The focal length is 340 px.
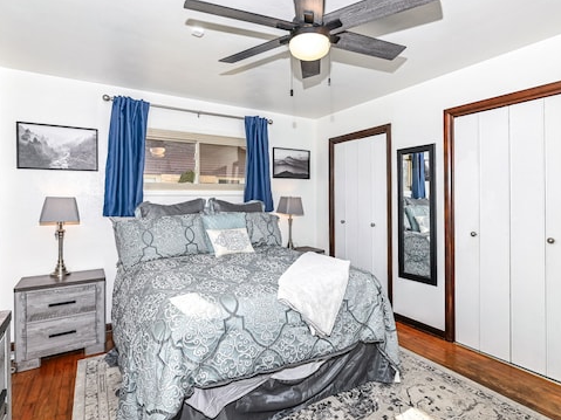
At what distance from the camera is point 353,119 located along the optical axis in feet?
14.1

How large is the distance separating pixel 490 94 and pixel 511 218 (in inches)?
41.9

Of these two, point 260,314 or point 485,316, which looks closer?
point 260,314

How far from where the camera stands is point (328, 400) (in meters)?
2.32

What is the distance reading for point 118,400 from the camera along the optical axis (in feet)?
7.10

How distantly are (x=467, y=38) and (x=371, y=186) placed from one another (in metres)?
1.94

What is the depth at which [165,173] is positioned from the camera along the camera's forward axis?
3.87 meters

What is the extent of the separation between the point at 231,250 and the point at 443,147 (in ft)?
7.28

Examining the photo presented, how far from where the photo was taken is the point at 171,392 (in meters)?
1.68

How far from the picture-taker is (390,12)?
1549mm

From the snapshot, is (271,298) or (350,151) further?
(350,151)

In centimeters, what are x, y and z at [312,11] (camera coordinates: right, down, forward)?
(15, -93, 156)

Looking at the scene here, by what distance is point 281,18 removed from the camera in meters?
2.15

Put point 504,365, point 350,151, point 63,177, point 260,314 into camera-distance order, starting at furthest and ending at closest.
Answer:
point 350,151, point 63,177, point 504,365, point 260,314

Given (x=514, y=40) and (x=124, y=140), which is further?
(x=124, y=140)

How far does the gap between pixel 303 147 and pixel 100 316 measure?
3.19m

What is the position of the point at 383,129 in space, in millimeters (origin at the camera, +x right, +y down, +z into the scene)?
(1182, -927, 3842)

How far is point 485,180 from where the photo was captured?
290 centimetres

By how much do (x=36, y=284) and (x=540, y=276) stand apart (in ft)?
13.0

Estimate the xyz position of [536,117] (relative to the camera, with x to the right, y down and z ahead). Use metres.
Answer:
(1.97, -0.71, 2.53)

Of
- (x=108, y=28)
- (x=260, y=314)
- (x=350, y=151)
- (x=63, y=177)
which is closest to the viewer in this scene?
(x=260, y=314)

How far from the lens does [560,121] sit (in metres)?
2.41

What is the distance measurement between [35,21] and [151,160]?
5.55 feet
